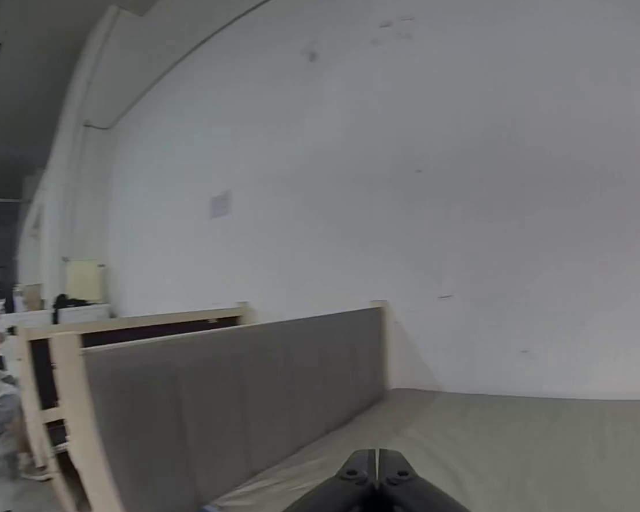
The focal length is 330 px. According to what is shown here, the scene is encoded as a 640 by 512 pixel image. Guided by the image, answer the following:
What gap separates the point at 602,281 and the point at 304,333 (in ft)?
3.52

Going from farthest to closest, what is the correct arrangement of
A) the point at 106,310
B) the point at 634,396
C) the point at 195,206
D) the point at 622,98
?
the point at 106,310, the point at 195,206, the point at 622,98, the point at 634,396

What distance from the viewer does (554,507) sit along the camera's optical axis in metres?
0.36

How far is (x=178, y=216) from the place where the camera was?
2.39 metres

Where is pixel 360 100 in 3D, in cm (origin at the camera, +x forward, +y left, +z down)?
(155.6, -17.4, -79.8)

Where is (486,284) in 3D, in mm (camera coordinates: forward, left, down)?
(1148, -638, 97)

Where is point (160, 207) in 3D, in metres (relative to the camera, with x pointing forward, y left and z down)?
(2.585, 1.348, -0.440)

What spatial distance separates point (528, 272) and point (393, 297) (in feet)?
1.90

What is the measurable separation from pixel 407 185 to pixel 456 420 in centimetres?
96.9

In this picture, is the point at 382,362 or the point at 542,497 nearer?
the point at 542,497

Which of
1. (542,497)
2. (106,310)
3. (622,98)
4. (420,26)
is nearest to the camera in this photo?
(542,497)

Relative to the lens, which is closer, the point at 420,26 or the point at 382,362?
the point at 382,362

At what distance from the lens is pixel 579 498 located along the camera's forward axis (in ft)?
1.19

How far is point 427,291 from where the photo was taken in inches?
50.66

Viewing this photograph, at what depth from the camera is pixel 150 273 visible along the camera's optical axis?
2.63m

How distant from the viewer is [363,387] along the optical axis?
110.4 centimetres

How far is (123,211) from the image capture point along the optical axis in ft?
10.22

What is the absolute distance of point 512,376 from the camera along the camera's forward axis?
104.7 cm

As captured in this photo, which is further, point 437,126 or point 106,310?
point 106,310

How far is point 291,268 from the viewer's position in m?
1.71

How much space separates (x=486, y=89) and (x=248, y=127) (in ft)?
4.61

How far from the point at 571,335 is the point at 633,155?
0.77 metres

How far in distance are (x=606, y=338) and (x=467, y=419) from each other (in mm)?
631
